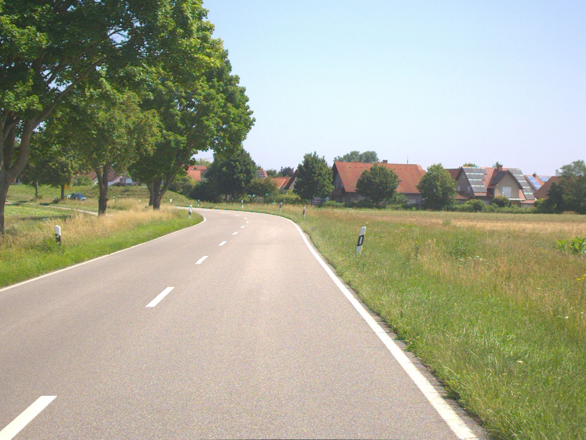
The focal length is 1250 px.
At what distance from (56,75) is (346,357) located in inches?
1006

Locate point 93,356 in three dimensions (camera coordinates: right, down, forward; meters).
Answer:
(-1.93, 1.32, 12.18)

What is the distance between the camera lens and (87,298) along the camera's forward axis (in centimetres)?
1926

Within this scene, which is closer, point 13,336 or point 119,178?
point 13,336

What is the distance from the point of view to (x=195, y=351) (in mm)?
12676

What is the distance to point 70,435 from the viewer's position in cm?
810

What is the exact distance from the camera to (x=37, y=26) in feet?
108

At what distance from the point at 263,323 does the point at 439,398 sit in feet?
19.3

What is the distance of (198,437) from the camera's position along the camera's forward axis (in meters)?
8.08

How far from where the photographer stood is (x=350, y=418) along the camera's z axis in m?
8.82

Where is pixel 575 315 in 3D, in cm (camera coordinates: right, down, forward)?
(315, 106, 1399)

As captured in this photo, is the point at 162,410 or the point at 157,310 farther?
the point at 157,310

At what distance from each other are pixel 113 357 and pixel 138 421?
3.53m

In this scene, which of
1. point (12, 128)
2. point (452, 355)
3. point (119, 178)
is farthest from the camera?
point (119, 178)

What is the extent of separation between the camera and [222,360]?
11952 mm

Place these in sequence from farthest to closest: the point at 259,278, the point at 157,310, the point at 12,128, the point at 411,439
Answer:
the point at 12,128
the point at 259,278
the point at 157,310
the point at 411,439

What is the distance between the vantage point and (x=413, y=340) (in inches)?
540

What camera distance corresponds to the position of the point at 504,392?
877 cm

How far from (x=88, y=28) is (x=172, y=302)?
16815 mm

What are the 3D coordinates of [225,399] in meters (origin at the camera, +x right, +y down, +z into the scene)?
(-0.51, 1.36, 9.58)

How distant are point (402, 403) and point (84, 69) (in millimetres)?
33244

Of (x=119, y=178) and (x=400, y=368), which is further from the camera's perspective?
(x=119, y=178)

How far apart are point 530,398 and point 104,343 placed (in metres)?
6.47
